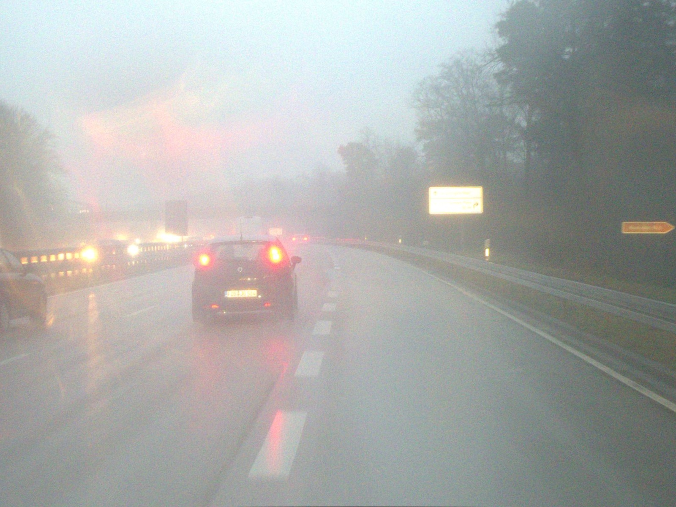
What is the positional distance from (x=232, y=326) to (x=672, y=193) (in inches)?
925

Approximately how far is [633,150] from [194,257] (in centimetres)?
2338

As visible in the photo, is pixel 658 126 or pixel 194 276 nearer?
pixel 194 276

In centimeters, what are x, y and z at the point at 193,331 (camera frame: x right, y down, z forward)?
(-223, 119, 2232)

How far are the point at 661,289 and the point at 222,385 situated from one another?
23.4 metres

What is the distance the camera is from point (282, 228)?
73.5 ft

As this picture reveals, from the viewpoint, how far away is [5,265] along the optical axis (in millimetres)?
20345

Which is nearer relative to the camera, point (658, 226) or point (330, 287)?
point (330, 287)

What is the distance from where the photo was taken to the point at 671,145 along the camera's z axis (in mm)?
42656

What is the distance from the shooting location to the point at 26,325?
20255 millimetres

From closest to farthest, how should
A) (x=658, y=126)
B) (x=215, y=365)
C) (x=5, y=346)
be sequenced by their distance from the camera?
(x=5, y=346)
(x=215, y=365)
(x=658, y=126)

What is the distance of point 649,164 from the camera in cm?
4275

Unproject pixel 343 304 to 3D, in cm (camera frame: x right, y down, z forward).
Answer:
(9, 80, 2260)

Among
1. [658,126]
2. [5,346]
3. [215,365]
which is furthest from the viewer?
[658,126]

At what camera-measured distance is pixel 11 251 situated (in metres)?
20.3

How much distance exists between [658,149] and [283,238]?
22911 millimetres

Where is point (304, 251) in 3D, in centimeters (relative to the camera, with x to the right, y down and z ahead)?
(-52, -4, 2261)

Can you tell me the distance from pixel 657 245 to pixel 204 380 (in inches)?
930

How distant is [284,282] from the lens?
2246cm

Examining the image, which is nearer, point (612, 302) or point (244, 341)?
point (244, 341)

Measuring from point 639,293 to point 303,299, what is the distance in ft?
74.1

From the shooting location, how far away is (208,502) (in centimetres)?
806

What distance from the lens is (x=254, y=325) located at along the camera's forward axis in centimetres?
2234
